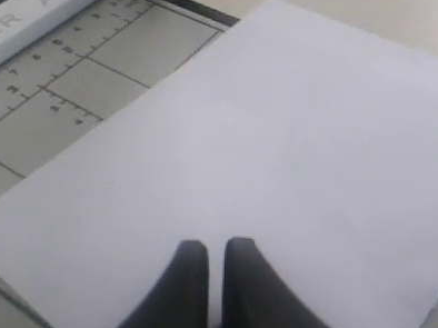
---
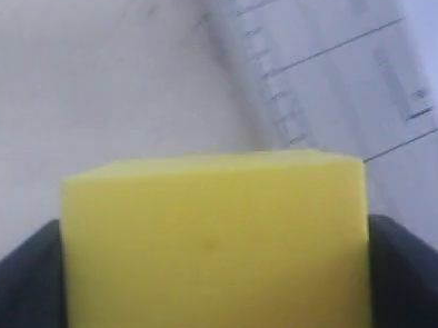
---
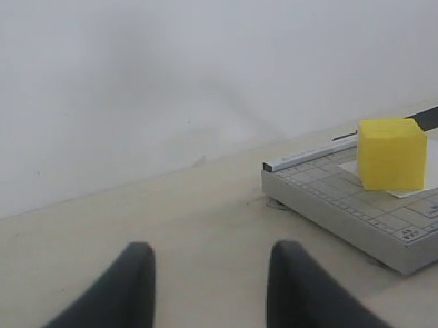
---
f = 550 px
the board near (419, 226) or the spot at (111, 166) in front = the board near (419, 226)
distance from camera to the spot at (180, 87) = 72.4 cm
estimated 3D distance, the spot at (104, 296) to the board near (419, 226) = 47.7 cm
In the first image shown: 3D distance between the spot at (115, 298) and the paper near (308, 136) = 7.8 cm
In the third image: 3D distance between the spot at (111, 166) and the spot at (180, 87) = 13.8 cm
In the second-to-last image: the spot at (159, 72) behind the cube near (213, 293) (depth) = 16.9 cm
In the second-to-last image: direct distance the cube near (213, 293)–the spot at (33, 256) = 3.6 cm
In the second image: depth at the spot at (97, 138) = 26.7 cm
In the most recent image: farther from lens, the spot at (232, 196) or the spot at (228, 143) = the spot at (228, 143)
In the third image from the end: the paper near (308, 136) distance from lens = 17.3 cm
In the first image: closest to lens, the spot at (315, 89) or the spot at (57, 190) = the spot at (57, 190)
